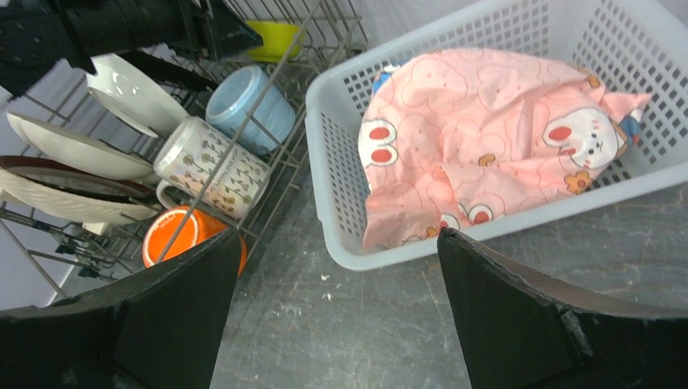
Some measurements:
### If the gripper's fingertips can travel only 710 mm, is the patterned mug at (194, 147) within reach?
yes

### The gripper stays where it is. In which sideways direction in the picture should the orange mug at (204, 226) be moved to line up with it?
right

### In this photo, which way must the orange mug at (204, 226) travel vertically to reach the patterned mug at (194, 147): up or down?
up

